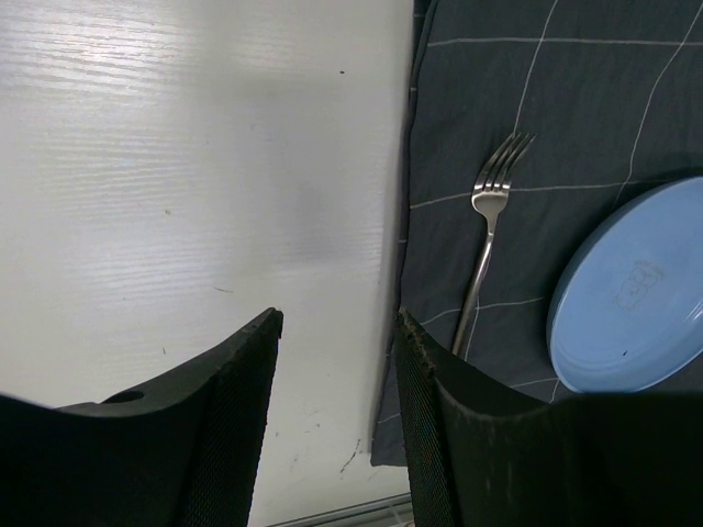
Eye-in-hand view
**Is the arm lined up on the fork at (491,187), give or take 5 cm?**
No

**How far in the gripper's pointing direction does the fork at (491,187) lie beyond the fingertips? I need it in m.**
~0.131 m

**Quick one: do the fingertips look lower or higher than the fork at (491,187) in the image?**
Lower

